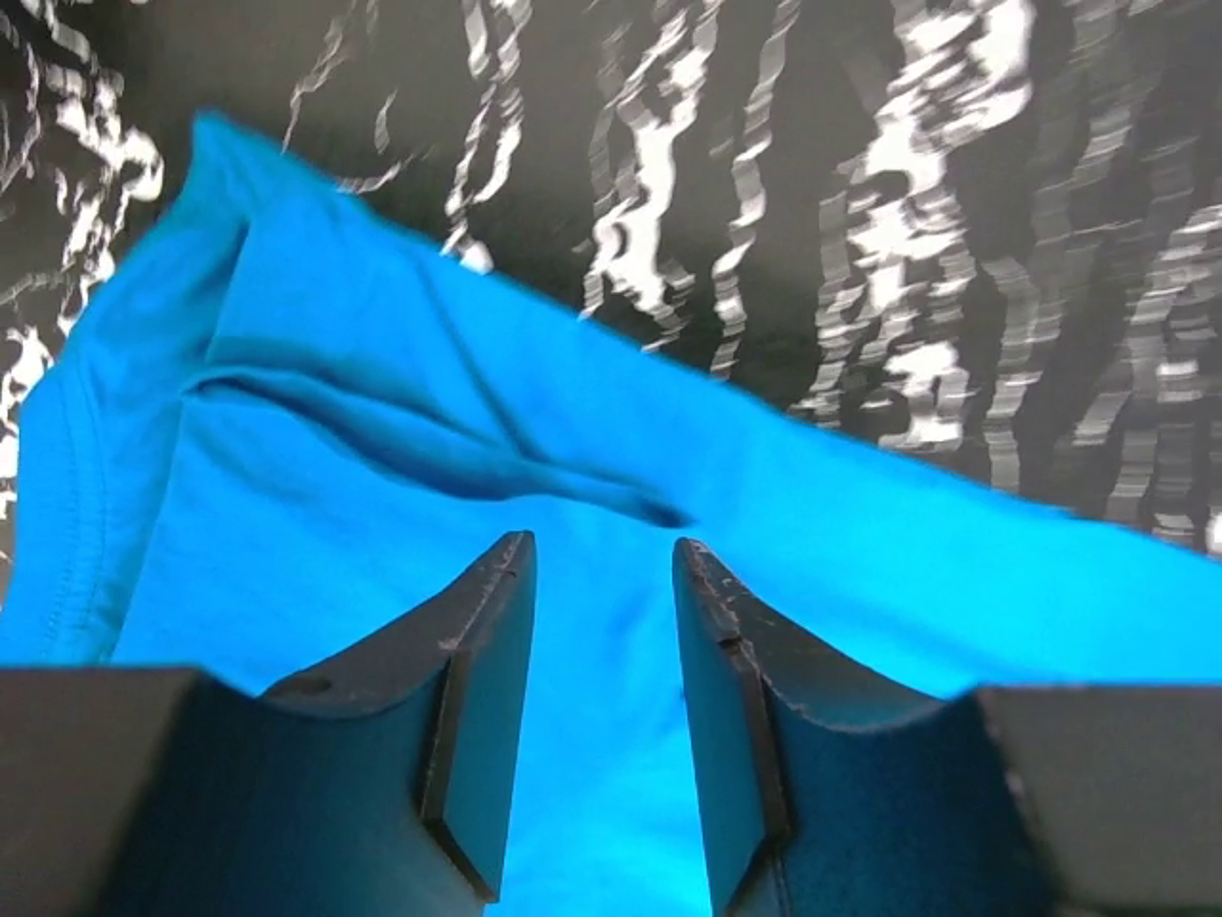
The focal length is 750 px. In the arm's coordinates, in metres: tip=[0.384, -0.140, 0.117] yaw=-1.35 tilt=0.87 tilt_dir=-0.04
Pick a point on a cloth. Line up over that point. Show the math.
Cloth: at (287, 425)
Going straight down, the gripper lands at: (515, 510)
Error right in the picture ≈ -0.071 m
Error up in the picture ≈ 0.027 m
Picture right, in the arm's axes = (cos(yaw), sin(yaw)) = (cos(-1.35), sin(-1.35)) = (0.219, -0.976)
Picture up, in the arm's axes = (-sin(yaw), cos(yaw)) = (0.976, 0.219)
Move = error right × picture right + error up × picture up = -0.071 × (0.219, -0.976) + 0.027 × (0.976, 0.219) = (0.011, 0.075) m
Target = tip + move = (0.384, -0.140) + (0.011, 0.075) = (0.395, -0.065) m
Distance to move = √(0.011² + 0.075²) = 0.076 m
Lined up already (within 0.02 m)? 0.076 ≥ 0.02, so no
